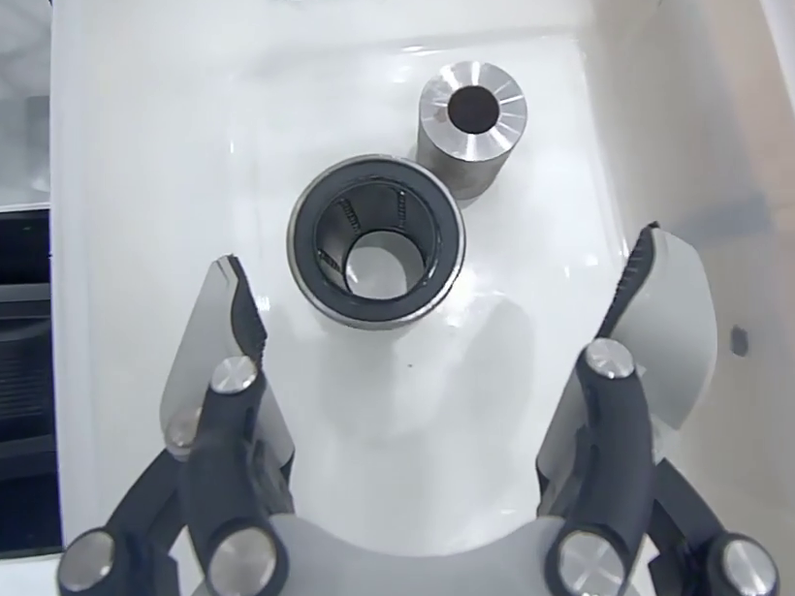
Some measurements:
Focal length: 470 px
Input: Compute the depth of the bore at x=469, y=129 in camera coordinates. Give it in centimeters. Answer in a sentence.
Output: Measured from the camera, the bore at x=469, y=129 is 16.1 cm away.
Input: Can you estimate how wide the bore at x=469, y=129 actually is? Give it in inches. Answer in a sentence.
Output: From the image, the width of the bore at x=469, y=129 is estimated at 0.7 in.
